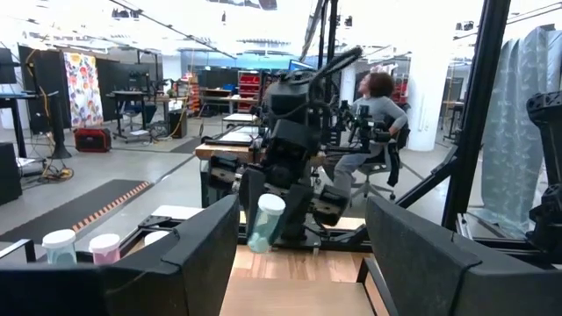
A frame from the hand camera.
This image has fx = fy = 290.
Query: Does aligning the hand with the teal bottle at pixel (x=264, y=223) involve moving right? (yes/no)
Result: no
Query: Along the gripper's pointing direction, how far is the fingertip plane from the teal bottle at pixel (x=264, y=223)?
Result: I'd say 142 mm.
